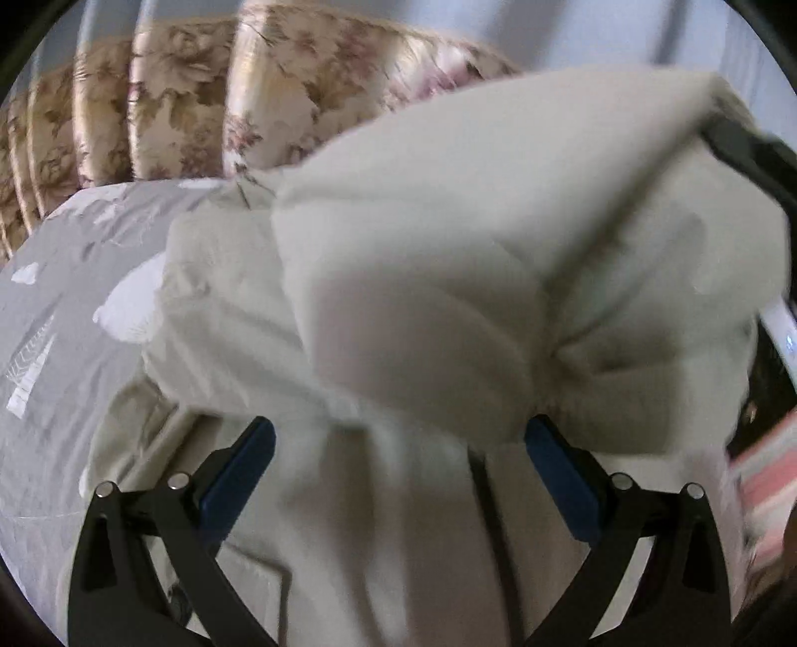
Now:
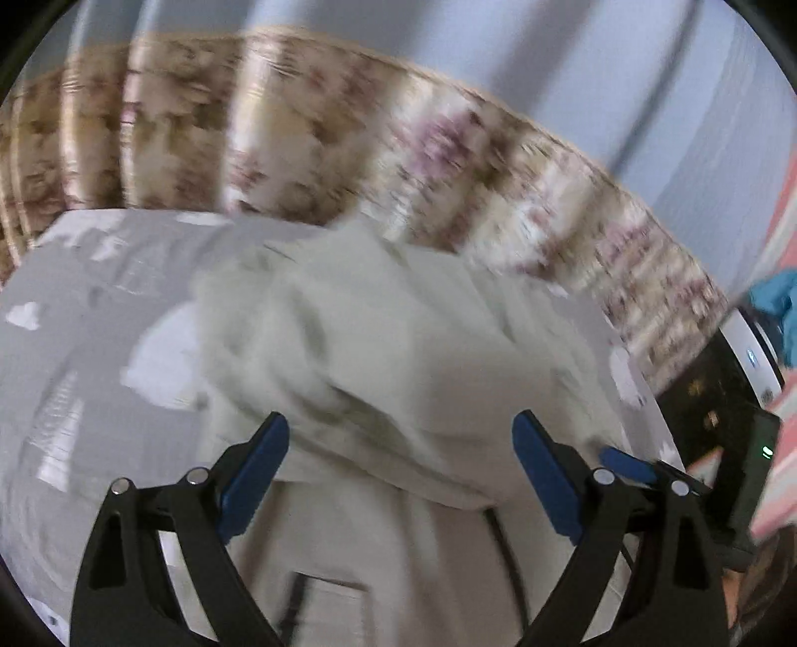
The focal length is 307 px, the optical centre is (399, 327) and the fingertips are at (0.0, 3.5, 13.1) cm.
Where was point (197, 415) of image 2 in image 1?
[148, 342]
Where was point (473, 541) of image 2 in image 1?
[457, 508]
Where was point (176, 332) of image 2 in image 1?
[151, 273]
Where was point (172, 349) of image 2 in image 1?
[144, 288]
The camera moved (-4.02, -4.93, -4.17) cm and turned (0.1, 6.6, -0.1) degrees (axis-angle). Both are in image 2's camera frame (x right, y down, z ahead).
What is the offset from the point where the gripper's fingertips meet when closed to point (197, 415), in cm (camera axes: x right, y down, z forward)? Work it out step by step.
In image 1: (148, 342)
Lens distortion: too large to triangulate
Depth ≈ 17.3 cm
Right of the camera ≈ -14.1 cm
Down from the camera ≈ 6.1 cm
Offset = (right, down, depth) - fingertips = (-14.1, 6.1, 17.3) - (0.0, 3.5, 13.1) = (-14.1, 2.6, 4.2) cm
Between the fingers? no
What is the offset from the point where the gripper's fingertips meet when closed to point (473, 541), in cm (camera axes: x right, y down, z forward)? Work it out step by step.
In image 1: (457, 508)
Lens distortion: too large to triangulate
Depth ≈ 17.0 cm
Right of the camera ≈ 5.2 cm
Down from the camera ≈ 14.8 cm
Offset = (right, down, depth) - fingertips = (5.2, 14.8, 17.0) - (0.0, 3.5, 13.1) = (5.2, 11.3, 3.9) cm
Between the fingers? no
